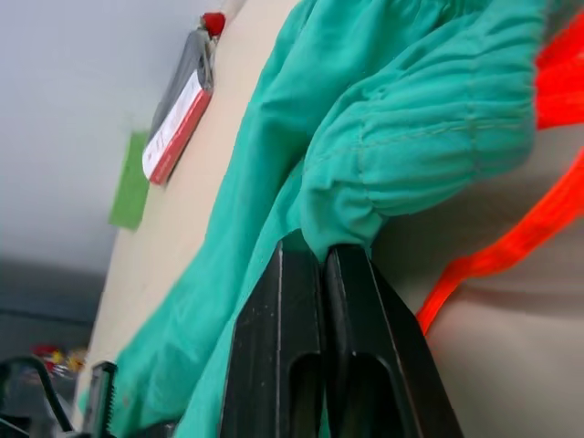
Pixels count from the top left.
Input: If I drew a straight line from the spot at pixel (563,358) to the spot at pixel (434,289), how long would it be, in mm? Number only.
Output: 29
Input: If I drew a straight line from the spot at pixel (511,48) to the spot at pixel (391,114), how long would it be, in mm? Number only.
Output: 22
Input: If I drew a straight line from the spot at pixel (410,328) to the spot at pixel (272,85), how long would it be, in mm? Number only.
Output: 83
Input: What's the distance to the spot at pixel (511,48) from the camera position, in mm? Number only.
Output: 60
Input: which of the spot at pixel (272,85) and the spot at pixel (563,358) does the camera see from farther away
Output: spot at pixel (272,85)
